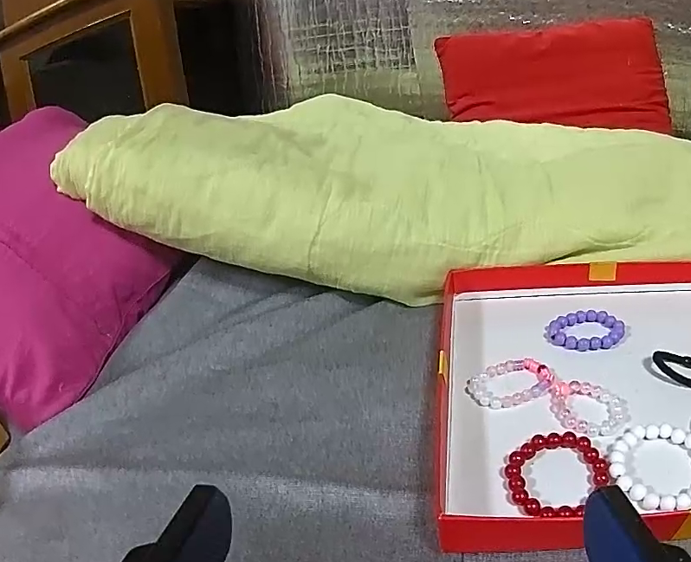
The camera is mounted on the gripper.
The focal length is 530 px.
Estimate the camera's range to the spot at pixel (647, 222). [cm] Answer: 43.5 cm
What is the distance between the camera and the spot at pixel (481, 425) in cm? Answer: 31.4 cm
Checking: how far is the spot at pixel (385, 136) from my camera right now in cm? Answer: 61.6 cm
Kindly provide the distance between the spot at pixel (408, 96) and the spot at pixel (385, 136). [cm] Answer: 43.4 cm
